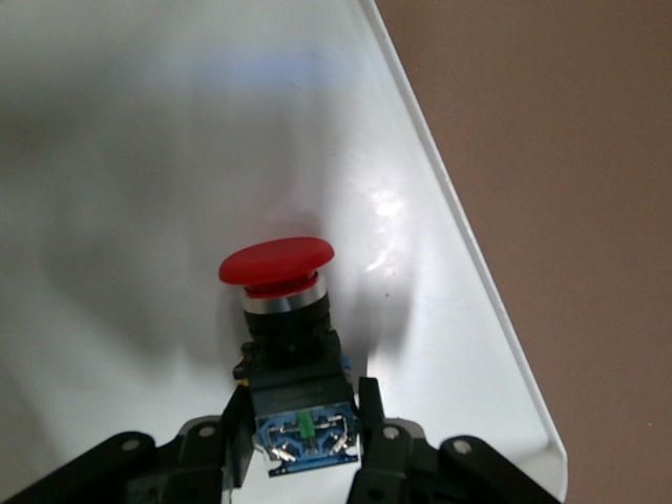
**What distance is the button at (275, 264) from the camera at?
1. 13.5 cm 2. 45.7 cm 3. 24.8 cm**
1. 13.5 cm

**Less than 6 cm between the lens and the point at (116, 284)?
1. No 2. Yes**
1. No

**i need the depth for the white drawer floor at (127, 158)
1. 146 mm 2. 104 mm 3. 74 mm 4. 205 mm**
1. 146 mm

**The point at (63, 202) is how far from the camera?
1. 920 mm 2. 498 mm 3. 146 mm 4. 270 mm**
3. 146 mm

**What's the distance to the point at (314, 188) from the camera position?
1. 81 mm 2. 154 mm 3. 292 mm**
2. 154 mm

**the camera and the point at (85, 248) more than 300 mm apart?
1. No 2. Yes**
1. No

